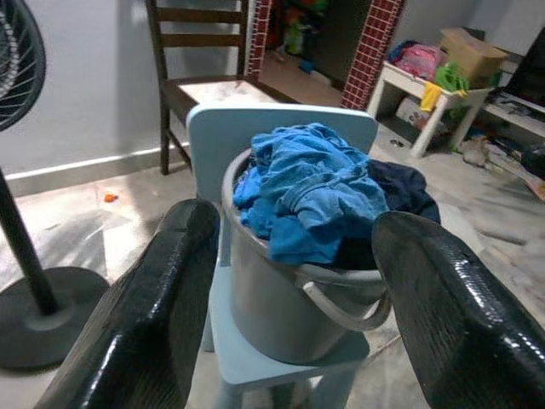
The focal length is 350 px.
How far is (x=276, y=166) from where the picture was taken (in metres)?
0.448

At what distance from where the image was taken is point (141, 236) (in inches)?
46.62

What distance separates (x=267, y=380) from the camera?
1.982 ft

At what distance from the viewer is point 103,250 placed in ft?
3.641

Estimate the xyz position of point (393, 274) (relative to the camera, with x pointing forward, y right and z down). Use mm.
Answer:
(88, 31, 19)

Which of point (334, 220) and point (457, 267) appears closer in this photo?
point (457, 267)

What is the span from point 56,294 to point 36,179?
504mm

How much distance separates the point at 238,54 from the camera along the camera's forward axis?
4.383ft

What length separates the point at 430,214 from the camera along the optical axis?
0.532m

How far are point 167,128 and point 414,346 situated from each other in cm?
134.3

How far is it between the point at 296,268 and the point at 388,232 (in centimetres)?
33.4

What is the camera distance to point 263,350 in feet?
2.027

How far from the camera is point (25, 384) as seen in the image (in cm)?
79.5

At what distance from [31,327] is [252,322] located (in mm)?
645

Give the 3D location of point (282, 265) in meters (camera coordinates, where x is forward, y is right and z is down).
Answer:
(0.436, 0.010, 0.080)

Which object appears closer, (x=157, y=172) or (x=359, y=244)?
(x=359, y=244)

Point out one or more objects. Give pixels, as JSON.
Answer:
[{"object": "grey bucket", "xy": [281, 298]}]

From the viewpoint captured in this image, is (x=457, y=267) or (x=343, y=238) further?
(x=343, y=238)
